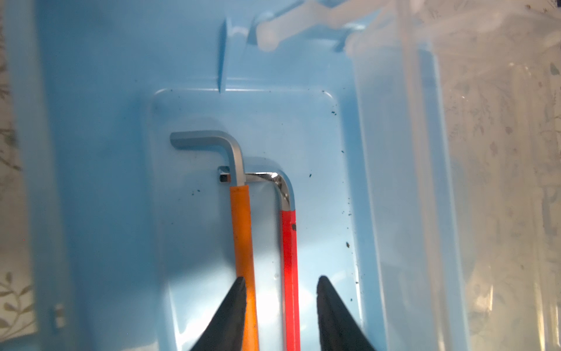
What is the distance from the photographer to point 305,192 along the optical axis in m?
0.148

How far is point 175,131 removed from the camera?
0.393 ft

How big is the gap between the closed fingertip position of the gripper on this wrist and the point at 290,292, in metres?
0.050

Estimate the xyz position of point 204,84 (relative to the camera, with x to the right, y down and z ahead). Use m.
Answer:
(-0.048, -0.054, 0.124)

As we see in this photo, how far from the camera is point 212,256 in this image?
0.412 ft

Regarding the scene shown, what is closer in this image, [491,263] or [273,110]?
[273,110]

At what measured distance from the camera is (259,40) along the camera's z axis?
3.34 inches

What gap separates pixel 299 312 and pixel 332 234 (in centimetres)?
5.7

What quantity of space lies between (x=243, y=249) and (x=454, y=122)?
251 millimetres

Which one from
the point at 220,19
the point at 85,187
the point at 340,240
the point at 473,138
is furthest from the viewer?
the point at 473,138

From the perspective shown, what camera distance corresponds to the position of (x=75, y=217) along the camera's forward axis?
0.343 ft

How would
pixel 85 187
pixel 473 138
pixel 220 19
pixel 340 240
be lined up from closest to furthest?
pixel 220 19 → pixel 85 187 → pixel 340 240 → pixel 473 138

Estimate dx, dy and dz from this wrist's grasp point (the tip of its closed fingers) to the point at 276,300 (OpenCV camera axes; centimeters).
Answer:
(-0.2, 3.0, 4.3)

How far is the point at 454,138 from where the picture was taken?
0.699 feet

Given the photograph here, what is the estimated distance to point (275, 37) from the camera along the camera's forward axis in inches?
3.22

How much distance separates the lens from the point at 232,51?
95 mm

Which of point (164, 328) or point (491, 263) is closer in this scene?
point (164, 328)

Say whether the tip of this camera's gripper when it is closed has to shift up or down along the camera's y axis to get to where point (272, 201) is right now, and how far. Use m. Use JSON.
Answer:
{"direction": "up", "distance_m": 0.034}

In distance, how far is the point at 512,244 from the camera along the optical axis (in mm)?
244

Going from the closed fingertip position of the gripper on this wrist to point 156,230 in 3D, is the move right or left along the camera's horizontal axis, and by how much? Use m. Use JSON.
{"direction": "left", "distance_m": 0.073}

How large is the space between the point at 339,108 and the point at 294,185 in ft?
0.228

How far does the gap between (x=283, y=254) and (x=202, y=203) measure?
0.211 feet

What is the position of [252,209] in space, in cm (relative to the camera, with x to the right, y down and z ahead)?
(-2.0, 2.2, 13.4)

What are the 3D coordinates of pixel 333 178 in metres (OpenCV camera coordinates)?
(0.042, 0.002, 0.156)

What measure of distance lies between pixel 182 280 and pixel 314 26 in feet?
0.473

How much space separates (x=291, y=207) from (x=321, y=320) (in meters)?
0.067

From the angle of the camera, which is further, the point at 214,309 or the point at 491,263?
the point at 491,263
